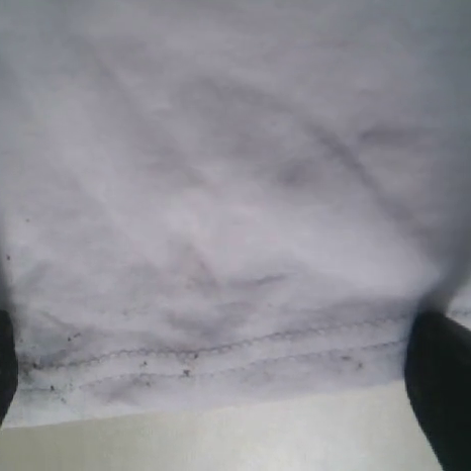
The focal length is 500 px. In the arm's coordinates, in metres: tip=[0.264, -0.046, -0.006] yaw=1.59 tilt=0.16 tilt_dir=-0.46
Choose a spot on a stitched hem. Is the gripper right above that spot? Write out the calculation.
Stitched hem: at (213, 361)
Where the gripper would land: (210, 328)
Offset right in the picture ≈ 0.002 m
Offset up in the picture ≈ -0.010 m
Picture right, in the arm's axes = (cos(yaw), sin(yaw)) = (cos(1.59), sin(1.59)) = (-0.019, 1.000)
Picture up, in the arm's axes = (-sin(yaw), cos(yaw)) = (-1.000, -0.019)
Move = offset right × picture right + offset up × picture up = 0.002 × (-0.019, 1.000) + (-0.010) × (-1.000, -0.019) = (0.010, 0.002) m
New position = tip + move = (0.264, -0.046) + (0.010, 0.002) = (0.274, -0.044) m
Distance to move = √(0.010² + 0.002²) = 0.010 m
Lined up (within 0.02 m)? 0.010 < 0.02, so yes
